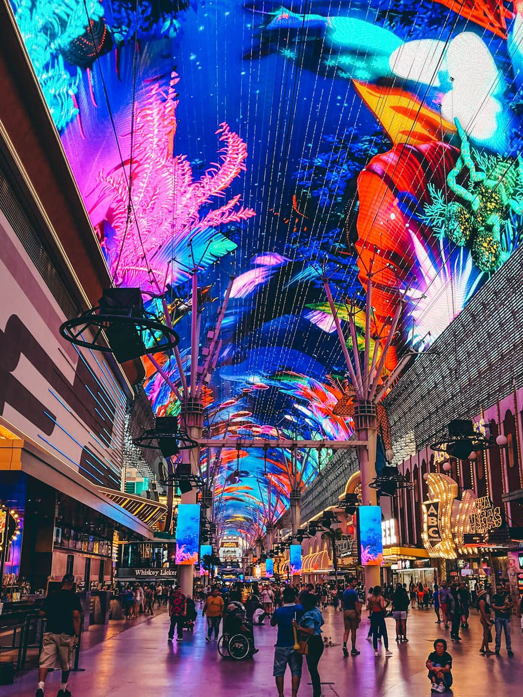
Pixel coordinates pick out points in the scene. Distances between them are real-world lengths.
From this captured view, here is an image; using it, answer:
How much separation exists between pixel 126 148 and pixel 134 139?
18.9 inches

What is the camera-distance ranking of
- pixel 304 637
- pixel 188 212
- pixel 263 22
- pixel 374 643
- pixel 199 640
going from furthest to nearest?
1. pixel 188 212
2. pixel 263 22
3. pixel 199 640
4. pixel 374 643
5. pixel 304 637

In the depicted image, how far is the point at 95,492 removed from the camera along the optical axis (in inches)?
749

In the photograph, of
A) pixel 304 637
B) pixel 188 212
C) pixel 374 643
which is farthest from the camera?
pixel 188 212

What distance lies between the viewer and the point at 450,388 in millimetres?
34507

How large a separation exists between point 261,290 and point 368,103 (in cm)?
1474

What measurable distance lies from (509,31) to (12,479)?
68.1 feet

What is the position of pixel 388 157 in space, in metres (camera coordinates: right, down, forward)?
(5.47, -8.23, 29.57)

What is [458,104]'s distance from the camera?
84.9 feet

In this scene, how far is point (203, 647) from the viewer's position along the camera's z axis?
16841 millimetres

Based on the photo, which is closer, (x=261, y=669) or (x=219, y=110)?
(x=261, y=669)

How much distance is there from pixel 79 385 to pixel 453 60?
1729cm

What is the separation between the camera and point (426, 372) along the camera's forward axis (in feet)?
125

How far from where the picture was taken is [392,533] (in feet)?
143

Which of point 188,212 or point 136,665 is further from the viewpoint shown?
point 188,212

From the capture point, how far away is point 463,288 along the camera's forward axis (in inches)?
1257

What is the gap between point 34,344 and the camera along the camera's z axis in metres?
16.7

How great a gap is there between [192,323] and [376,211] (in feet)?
33.8

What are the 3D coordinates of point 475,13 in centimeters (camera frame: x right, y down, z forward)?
(710, -1109, 2286)

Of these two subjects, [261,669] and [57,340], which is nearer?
[261,669]

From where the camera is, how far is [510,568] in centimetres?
2720

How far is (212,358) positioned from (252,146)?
10.5 meters

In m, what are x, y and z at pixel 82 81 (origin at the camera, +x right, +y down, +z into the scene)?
(-4.62, -6.89, 18.07)
